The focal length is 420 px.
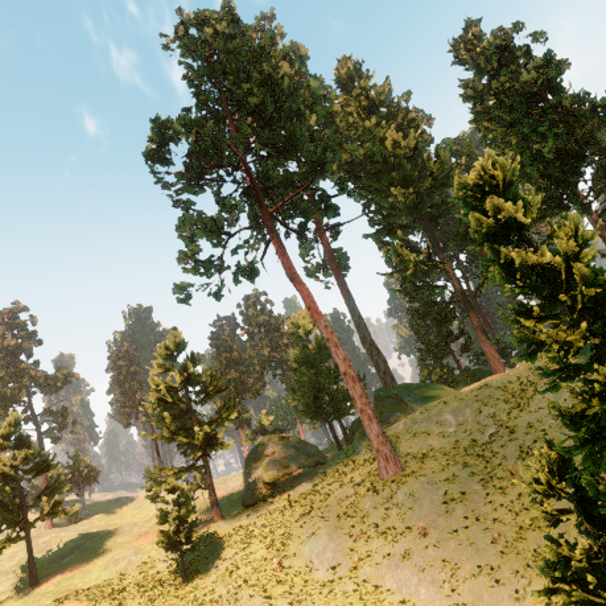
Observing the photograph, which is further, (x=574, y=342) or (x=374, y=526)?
(x=374, y=526)

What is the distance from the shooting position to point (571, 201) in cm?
2757

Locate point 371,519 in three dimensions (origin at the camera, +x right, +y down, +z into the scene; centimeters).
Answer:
(425, 1310, 2632)

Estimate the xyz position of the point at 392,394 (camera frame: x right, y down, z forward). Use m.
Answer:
(9.63, 9.51, 45.05)

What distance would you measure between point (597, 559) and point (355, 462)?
24.6 meters

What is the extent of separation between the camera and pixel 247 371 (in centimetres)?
7184

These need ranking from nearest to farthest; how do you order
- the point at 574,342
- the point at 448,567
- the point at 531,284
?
the point at 574,342 < the point at 531,284 < the point at 448,567

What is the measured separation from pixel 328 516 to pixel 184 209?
3038 centimetres

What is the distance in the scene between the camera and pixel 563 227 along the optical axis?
10.6 meters

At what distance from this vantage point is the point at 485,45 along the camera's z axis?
153 feet

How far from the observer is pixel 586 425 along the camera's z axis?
9521mm

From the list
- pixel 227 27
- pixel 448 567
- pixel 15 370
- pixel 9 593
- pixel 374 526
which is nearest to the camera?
pixel 448 567

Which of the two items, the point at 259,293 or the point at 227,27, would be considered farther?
the point at 259,293

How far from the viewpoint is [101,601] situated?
28.4m

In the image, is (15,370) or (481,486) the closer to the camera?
(481,486)

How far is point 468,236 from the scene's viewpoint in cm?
5155

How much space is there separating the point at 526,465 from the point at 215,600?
19565 mm

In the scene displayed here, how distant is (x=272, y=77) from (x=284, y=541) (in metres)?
34.8

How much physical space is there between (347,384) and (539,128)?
2097 cm

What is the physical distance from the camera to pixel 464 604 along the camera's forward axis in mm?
19647

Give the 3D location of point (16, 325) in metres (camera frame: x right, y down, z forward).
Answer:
(-47.87, 3.45, 73.33)

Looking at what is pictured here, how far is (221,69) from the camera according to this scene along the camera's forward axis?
3946 cm

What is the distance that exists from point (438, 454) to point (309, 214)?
24.8 meters
